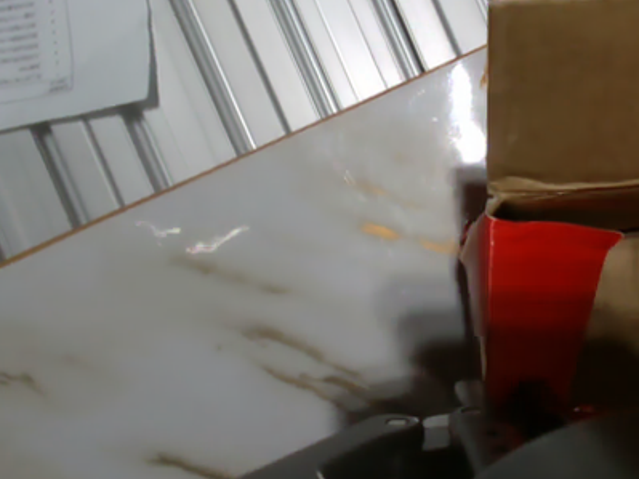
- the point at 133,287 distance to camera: 14.2 inches.
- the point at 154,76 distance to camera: 14.2 inches.
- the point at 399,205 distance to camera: 13.4 inches.
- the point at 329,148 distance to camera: 13.6 inches.
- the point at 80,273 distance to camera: 14.4 inches.
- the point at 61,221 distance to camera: 14.6 inches.
